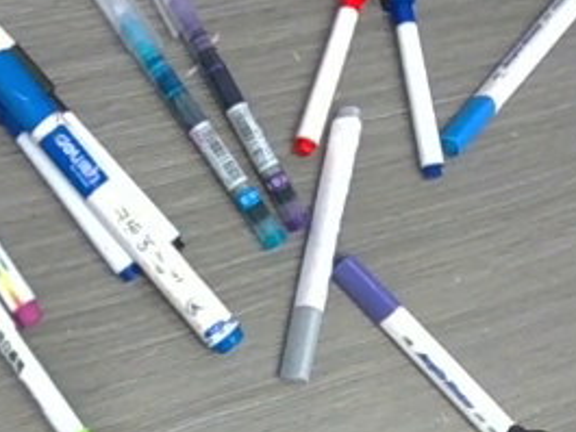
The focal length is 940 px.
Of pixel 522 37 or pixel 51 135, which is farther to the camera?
pixel 522 37

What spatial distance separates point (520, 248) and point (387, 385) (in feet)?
0.305

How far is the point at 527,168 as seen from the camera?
0.445 metres

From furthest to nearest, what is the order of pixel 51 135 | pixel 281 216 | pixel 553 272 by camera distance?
1. pixel 553 272
2. pixel 281 216
3. pixel 51 135

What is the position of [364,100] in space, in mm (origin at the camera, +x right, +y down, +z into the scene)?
(33, -50, 429)

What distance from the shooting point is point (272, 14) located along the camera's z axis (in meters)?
0.428

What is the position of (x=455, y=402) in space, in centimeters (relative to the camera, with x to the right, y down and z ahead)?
(7.1, 8.0, 39.6)

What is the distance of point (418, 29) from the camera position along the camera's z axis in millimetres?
449

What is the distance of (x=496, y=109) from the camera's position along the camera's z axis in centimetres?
44.9

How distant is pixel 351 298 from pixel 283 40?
0.388ft

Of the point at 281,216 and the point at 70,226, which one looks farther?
the point at 281,216

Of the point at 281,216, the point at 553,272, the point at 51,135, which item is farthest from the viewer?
the point at 553,272

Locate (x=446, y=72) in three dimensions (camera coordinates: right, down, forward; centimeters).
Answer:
(7.2, -6.4, 44.7)

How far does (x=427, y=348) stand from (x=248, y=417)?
0.267ft

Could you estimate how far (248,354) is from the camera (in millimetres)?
379

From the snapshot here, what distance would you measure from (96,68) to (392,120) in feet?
0.432

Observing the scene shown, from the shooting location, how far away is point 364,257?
16.02 inches

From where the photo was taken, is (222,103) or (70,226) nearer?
(70,226)

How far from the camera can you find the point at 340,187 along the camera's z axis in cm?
40.1

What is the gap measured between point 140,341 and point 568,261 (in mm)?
202

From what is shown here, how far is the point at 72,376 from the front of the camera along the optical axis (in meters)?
0.355

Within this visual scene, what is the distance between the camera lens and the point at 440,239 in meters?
0.420

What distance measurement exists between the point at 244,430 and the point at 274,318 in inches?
1.91
